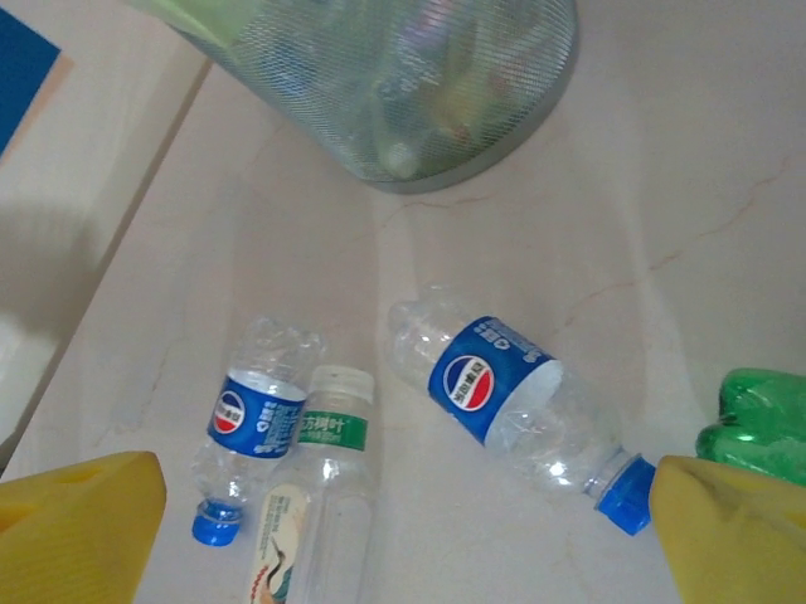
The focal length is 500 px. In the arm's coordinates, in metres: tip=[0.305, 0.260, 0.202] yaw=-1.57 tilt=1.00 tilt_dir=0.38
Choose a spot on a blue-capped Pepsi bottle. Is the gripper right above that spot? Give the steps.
Blue-capped Pepsi bottle: pixel (275, 357)
Where the gripper would land: (597, 511)
Error right in the picture ~ -0.171 m
Error up in the picture ~ 0.090 m
Picture right, in the arm's axes = (cos(yaw), sin(yaw)) = (cos(-1.57), sin(-1.57)) = (0.001, -1.000)
Picture up, in the arm's axes = (-sin(yaw), cos(yaw)) = (1.000, 0.001)
Move = error right * picture right + error up * picture up = -0.171 * (0.001, -1.000) + 0.090 * (1.000, 0.001) = (0.090, 0.171) m
Target = tip + move = (0.305, 0.260) + (0.090, 0.171) = (0.395, 0.431) m
Length of the move = sqrt(0.090**2 + 0.171**2) = 0.193 m
Lined up (within 0.02 m)? 0.193 >= 0.02, so no
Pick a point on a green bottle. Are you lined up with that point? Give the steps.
Green bottle: pixel (760, 433)
Where the gripper would land: (597, 511)
Error right in the picture ~ 0.070 m
Error up in the picture ~ 0.024 m
Picture right, in the arm's axes = (cos(yaw), sin(yaw)) = (cos(-1.57), sin(-1.57)) = (0.001, -1.000)
Picture up, in the arm's axes = (-sin(yaw), cos(yaw)) = (1.000, 0.001)
Move = error right * picture right + error up * picture up = 0.070 * (0.001, -1.000) + 0.024 * (1.000, 0.001) = (0.024, -0.070) m
Target = tip + move = (0.305, 0.260) + (0.024, -0.070) = (0.329, 0.190) m
Length of the move = sqrt(0.024**2 + (-0.070)**2) = 0.074 m
Lined up (within 0.02 m)? 0.074 >= 0.02, so no
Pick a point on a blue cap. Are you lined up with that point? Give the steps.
Blue cap: pixel (217, 522)
Where the gripper would land: (597, 511)
Error right in the picture ~ -0.236 m
Error up in the picture ~ -0.006 m
Picture right, in the arm's axes = (cos(yaw), sin(yaw)) = (cos(-1.57), sin(-1.57)) = (0.001, -1.000)
Picture up, in the arm's axes = (-sin(yaw), cos(yaw)) = (1.000, 0.001)
Move = error right * picture right + error up * picture up = -0.236 * (0.001, -1.000) + (-0.006) * (1.000, 0.001) = (-0.006, 0.236) m
Target = tip + move = (0.305, 0.260) + (-0.006, 0.236) = (0.299, 0.496) m
Length of the move = sqrt((-0.006)**2 + 0.236**2) = 0.236 m
Lined up (within 0.02 m)? 0.236 >= 0.02, so no
